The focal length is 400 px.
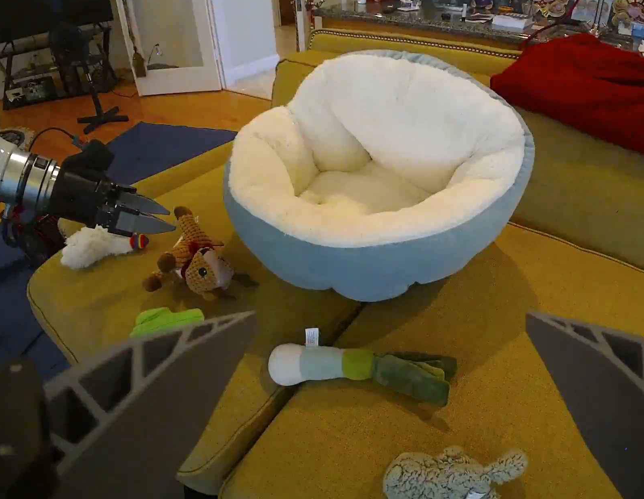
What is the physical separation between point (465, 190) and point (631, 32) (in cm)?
170.9

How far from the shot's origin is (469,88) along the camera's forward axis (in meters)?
0.534

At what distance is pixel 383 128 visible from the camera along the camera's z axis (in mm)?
639

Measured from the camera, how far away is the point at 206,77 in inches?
141.02

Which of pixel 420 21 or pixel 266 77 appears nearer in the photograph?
pixel 420 21

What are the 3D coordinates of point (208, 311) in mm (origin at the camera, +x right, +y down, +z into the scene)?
(-181, 98, 648)

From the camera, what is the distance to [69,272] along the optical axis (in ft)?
2.498

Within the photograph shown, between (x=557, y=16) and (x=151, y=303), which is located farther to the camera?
(x=557, y=16)

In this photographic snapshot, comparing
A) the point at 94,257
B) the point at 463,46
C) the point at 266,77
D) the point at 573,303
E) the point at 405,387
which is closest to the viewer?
the point at 405,387

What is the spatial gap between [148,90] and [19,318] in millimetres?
2782

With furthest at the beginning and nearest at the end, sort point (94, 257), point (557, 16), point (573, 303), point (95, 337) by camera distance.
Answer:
point (557, 16), point (94, 257), point (95, 337), point (573, 303)

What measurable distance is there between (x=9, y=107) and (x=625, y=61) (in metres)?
5.200

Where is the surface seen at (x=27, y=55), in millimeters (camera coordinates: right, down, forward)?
(-3180, -1959, 3800)

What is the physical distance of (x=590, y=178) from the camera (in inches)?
26.51

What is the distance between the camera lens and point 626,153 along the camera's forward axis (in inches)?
24.91

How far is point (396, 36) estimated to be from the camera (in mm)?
1115

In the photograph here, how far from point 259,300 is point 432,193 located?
34.9cm

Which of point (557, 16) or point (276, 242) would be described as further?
point (557, 16)

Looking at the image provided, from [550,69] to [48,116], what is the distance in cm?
421.9

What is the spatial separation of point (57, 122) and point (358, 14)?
299.9cm

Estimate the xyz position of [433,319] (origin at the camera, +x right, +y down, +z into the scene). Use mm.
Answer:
(166, 110, 591)

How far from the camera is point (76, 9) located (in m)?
3.470

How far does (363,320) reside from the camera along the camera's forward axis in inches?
24.38
